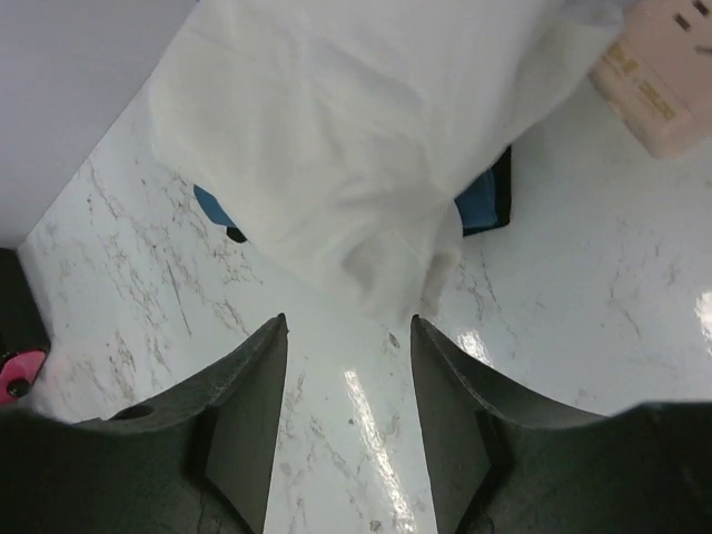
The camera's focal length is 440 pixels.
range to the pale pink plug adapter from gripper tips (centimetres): 15
